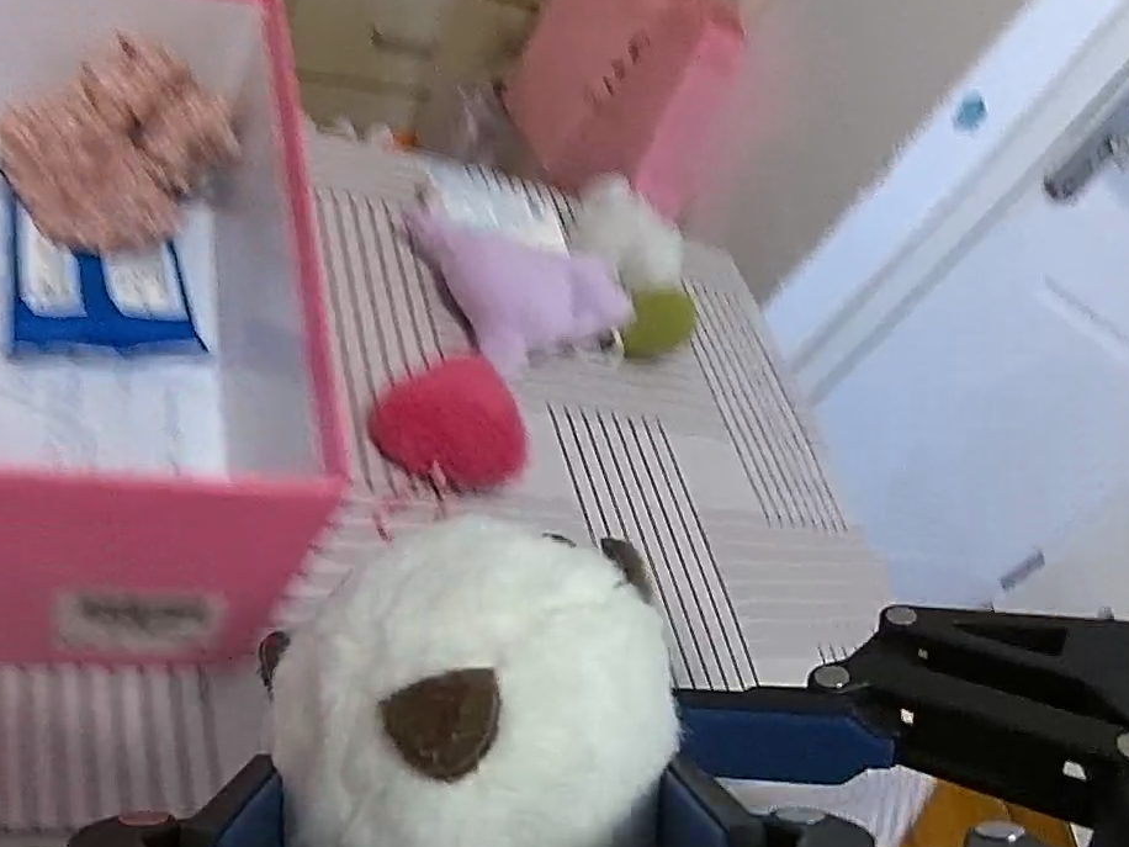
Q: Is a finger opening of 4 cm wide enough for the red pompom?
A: No.
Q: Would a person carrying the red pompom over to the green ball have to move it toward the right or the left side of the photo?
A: Right.
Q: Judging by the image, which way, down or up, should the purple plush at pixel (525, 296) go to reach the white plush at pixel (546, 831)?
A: Down.
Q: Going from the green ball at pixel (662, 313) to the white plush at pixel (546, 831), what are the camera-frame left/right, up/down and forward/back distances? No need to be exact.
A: Left: 10 cm, then down: 17 cm, then back: 37 cm.
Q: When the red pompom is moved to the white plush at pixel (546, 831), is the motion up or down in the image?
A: Down.
